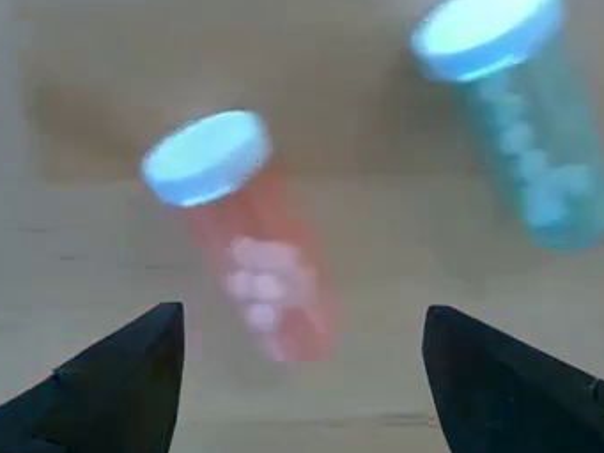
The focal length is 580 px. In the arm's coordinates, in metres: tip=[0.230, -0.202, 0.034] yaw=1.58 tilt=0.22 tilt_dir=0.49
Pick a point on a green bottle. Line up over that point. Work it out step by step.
Green bottle: pixel (526, 110)
Where the gripper would land: (280, 202)
Offset right in the picture ~ 0.059 m
Offset up in the picture ~ 0.026 m
Picture right, in the arm's axes = (cos(yaw), sin(yaw)) = (cos(1.58), sin(1.58)) = (-0.009, 1.000)
Picture up, in the arm's axes = (-sin(yaw), cos(yaw)) = (-1.000, -0.009)
Move = offset right * picture right + offset up * picture up = 0.059 * (-0.009, 1.000) + 0.026 * (-1.000, -0.009) = (-0.027, 0.059) m
New position = tip + move = (0.230, -0.202) + (-0.027, 0.059) = (0.203, -0.143) m
Distance to move = sqrt((-0.027)**2 + 0.059**2) = 0.065 m
Lined up before the move (within 0.02 m)? 0.065 >= 0.02, so no
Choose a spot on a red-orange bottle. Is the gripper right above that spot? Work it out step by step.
Red-orange bottle: pixel (245, 253)
Where the gripper would land: (280, 202)
Offset right in the picture ~ -0.010 m
Offset up in the picture ~ -0.015 m
Picture right, in the arm's axes = (cos(yaw), sin(yaw)) = (cos(1.58), sin(1.58)) = (-0.009, 1.000)
Picture up, in the arm's axes = (-sin(yaw), cos(yaw)) = (-1.000, -0.009)
Move = offset right * picture right + offset up * picture up = -0.010 * (-0.009, 1.000) + (-0.015) * (-1.000, -0.009) = (0.015, -0.010) m
New position = tip + move = (0.230, -0.202) + (0.015, -0.010) = (0.245, -0.212) m
Distance to move = sqrt(0.015**2 + (-0.010)**2) = 0.018 m
Lined up (within 0.02 m)? 0.018 < 0.02, so yes
